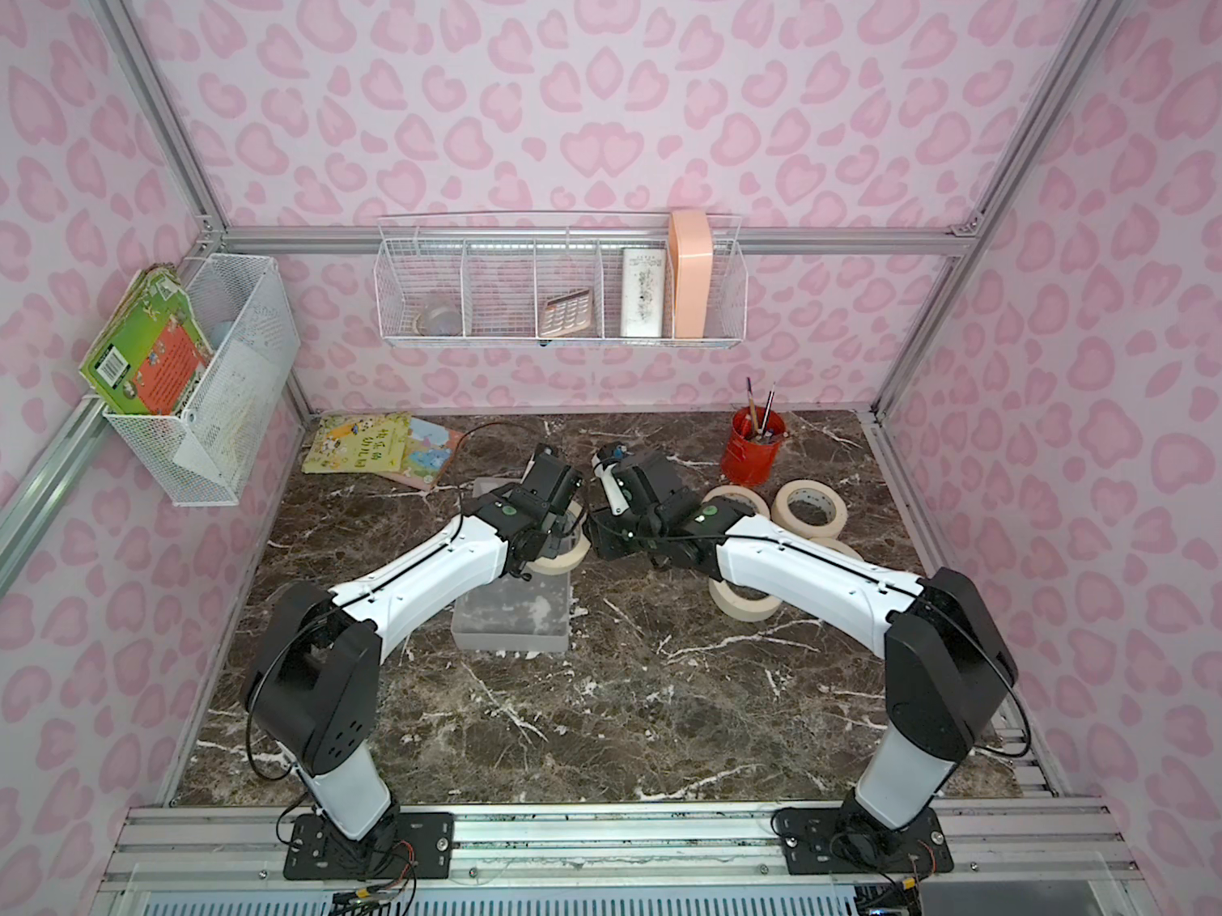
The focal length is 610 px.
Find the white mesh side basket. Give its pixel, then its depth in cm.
(207, 455), 73.8 cm
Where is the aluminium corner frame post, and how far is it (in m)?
(876, 417), 1.250 m
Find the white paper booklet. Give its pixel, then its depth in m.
(226, 448), 0.726 m
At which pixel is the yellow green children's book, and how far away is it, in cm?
(379, 444), 118.0 cm
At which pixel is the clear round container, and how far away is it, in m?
(439, 319), 0.944 m
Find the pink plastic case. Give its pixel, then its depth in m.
(689, 232), 0.833 m
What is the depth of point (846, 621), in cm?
51.9
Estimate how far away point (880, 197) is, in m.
0.943
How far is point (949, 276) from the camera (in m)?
1.018
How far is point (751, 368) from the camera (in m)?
1.200
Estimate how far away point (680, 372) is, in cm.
120.5
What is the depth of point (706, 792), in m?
0.790
